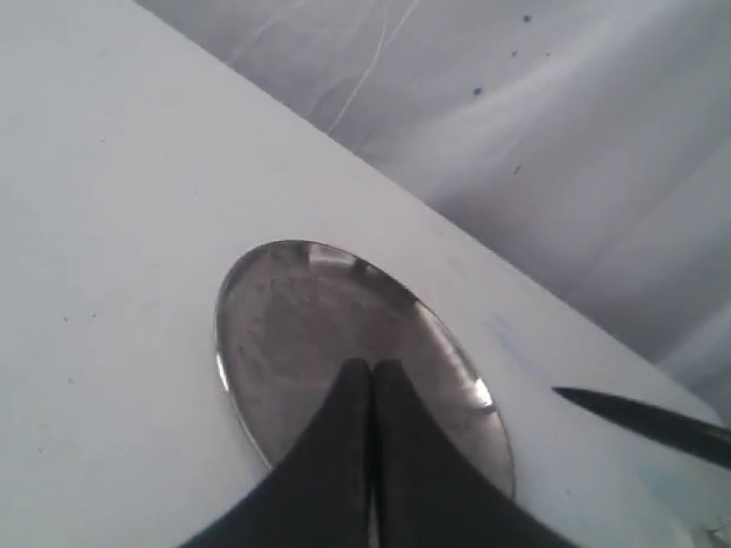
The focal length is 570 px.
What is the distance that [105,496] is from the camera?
0.250 m

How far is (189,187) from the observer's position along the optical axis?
0.458 metres

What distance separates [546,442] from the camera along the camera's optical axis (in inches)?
20.31

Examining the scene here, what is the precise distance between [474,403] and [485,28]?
474 mm

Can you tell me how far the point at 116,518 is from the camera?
0.247 meters

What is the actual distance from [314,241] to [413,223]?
238mm

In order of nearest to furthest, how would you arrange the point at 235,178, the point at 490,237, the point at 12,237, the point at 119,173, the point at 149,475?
the point at 149,475 < the point at 12,237 < the point at 119,173 < the point at 235,178 < the point at 490,237

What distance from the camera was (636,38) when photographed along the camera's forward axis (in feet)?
2.331

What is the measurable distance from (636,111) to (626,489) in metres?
0.483

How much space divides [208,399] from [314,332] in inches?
4.40

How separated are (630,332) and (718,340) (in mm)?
140

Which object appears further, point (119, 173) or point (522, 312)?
point (522, 312)

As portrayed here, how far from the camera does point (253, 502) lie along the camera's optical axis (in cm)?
7.1

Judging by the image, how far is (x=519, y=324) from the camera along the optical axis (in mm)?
700

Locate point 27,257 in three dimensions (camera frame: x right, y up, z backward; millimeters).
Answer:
(-181, 9, -310)

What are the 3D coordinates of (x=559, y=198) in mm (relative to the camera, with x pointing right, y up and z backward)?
(282, 111, -835)

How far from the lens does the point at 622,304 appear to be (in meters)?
0.940

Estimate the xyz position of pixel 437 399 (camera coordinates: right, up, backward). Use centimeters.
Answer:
(5.6, -9.8, -45.5)

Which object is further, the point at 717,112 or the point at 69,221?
the point at 717,112

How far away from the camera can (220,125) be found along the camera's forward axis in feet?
1.898

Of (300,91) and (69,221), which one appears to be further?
(300,91)

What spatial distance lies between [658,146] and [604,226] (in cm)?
13.4

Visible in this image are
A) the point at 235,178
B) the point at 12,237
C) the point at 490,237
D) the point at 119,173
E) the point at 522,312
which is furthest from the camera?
the point at 490,237
